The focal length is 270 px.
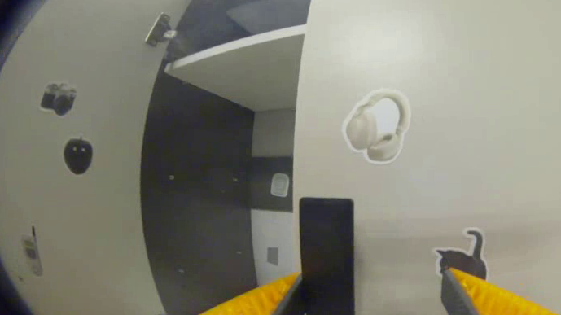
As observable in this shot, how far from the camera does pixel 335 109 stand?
172 mm

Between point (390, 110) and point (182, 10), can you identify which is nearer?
point (390, 110)

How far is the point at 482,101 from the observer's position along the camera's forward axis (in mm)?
124

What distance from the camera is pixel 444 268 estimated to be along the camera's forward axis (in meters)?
0.123

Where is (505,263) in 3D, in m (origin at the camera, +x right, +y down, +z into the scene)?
(0.132, 0.077, 0.103)

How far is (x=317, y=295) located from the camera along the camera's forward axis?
128 millimetres

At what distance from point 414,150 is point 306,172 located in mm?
73

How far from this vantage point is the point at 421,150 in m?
0.140

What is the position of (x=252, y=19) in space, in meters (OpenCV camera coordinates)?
(-0.080, -0.302, 0.454)

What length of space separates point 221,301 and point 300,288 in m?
0.398

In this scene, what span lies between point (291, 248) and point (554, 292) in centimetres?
46.8

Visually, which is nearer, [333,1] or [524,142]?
[524,142]

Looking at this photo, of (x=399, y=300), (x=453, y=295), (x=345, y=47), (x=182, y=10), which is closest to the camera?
(x=453, y=295)

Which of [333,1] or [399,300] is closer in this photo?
[399,300]

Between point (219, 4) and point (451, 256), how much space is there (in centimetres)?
52.0

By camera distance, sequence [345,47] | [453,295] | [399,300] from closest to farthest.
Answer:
[453,295] → [399,300] → [345,47]

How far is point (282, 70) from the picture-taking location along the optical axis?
346mm

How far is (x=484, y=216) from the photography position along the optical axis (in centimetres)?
11.6

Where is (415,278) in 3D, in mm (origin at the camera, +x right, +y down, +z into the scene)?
(79, 88, 131)

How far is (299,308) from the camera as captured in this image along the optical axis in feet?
0.406

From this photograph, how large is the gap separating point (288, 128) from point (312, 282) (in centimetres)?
42.5

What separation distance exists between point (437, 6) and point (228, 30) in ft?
1.320

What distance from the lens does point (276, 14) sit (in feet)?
1.416
